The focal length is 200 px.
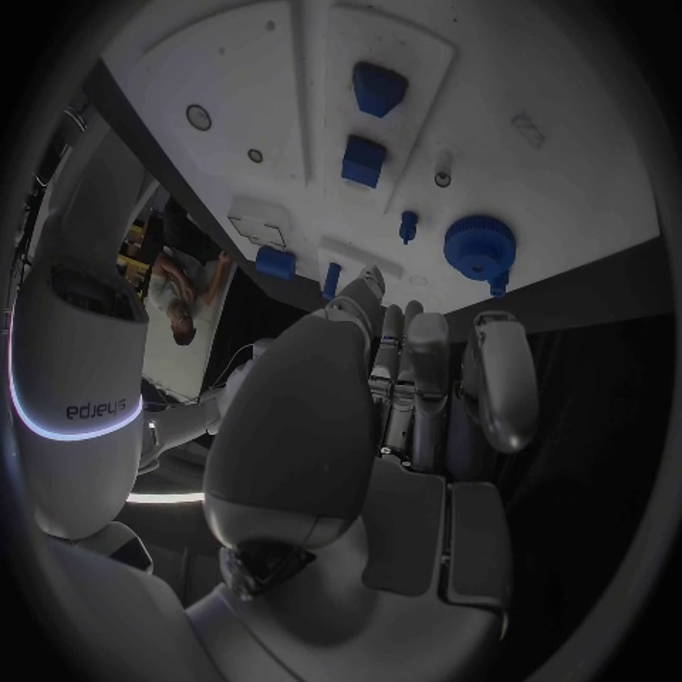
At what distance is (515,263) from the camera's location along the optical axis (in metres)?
0.14

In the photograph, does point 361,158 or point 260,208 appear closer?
point 361,158

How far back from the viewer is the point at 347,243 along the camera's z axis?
0.22 m

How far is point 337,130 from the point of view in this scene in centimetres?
8.7

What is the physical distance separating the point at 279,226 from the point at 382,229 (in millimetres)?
108

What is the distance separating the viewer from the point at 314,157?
11.8 centimetres

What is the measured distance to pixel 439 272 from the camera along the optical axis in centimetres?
21.1

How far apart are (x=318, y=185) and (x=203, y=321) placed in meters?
1.66

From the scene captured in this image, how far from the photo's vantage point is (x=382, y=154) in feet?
0.31

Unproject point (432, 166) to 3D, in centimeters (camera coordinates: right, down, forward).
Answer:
(5.7, -9.2, 9.9)

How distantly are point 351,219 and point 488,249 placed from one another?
12.6 centimetres

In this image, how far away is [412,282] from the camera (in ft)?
0.85

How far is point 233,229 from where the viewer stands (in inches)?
10.05

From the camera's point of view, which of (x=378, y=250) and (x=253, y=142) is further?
(x=378, y=250)

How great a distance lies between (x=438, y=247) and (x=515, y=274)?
8.7cm

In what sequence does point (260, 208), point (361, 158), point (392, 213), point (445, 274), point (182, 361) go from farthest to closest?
1. point (182, 361)
2. point (445, 274)
3. point (260, 208)
4. point (392, 213)
5. point (361, 158)

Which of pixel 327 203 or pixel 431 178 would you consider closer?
pixel 431 178

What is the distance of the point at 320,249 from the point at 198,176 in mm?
165

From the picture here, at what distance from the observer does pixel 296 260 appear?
0.986ft

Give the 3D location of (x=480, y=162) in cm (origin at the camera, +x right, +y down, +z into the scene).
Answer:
(8.2, -8.7, 8.0)

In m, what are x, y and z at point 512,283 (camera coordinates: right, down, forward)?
(0.183, -0.052, 0.161)

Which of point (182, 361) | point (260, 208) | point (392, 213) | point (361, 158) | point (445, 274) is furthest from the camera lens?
point (182, 361)

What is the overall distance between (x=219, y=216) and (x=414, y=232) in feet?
0.87
